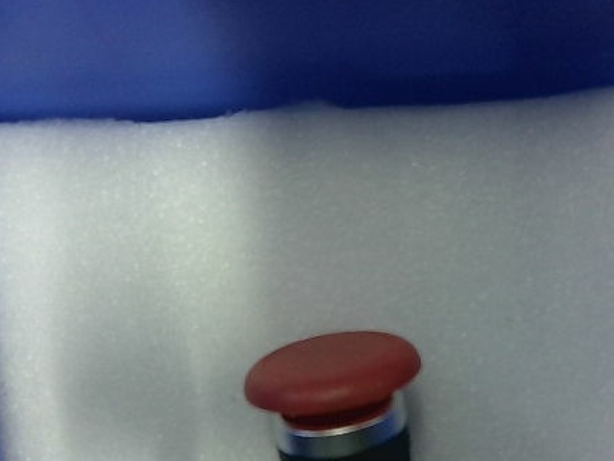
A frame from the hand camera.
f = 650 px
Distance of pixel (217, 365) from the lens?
15.9 centimetres.
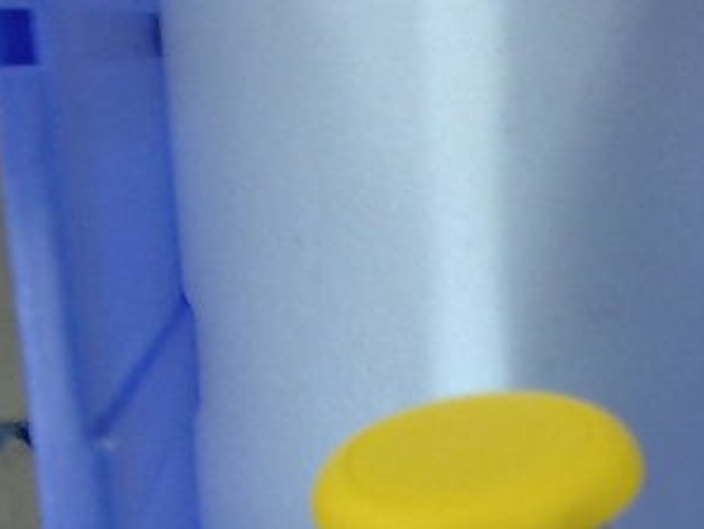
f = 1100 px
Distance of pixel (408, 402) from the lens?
33.3 centimetres.
